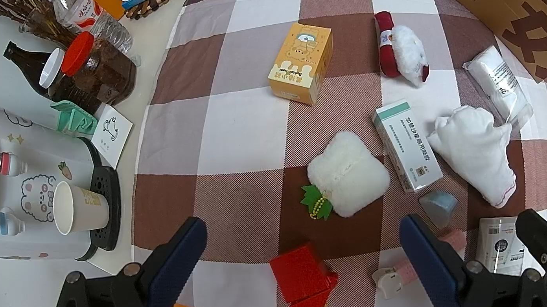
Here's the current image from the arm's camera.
Prompt: The direction from the white-green box at (404, 145) to the red box at (303, 276) in the image: down or up?
[a] up
[b] down
Response: b

Prompt: Which direction, right or left, would a robot push the red box at (303, 276) to get it to the white-green box at (404, 145)?
[a] left
[b] right
Response: b

Prompt: To get to the yellow carton at (301, 62), what vertical direction in the photo does the white puff at (347, 174) need to move in?
[a] down
[b] up
Response: b

Prompt: Is the white puff at (347, 174) narrow enough to fit between fingers with a 2 cm opening?
[a] No
[b] Yes
Response: a

Prompt: To end up at the red box at (303, 276), should the cat plush at (400, 50) be nudged left or right?
[a] left
[b] right
Response: a

Prompt: To reach the cat plush at (400, 50), which way would the yellow carton at (301, 62) need to slide across the image, right or left?
[a] right
[b] left
Response: a

Prompt: If someone slid the red box at (303, 276) over to the cat plush at (400, 50), would it travel up or down in the frame?
[a] up
[b] down
Response: a

